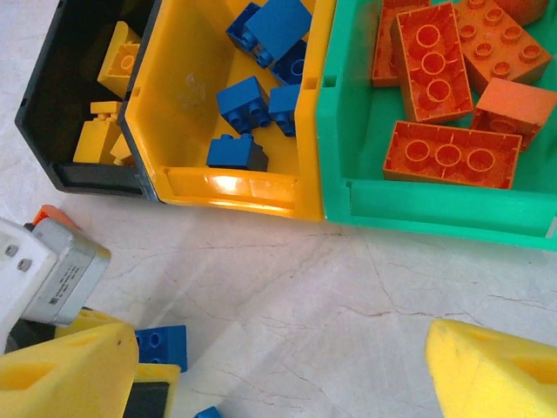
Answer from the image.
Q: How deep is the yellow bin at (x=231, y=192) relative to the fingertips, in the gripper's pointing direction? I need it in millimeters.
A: Around 129 mm
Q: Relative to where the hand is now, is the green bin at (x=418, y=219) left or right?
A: Right
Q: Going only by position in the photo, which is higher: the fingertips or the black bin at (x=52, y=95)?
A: The black bin at (x=52, y=95)
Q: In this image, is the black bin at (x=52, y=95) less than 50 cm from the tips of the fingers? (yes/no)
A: Yes
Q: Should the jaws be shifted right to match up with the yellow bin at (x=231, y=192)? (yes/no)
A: No
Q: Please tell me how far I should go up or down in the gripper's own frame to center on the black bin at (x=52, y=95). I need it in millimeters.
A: 35 mm up
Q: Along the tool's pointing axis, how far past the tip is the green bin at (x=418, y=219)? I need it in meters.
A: Around 0.085 m
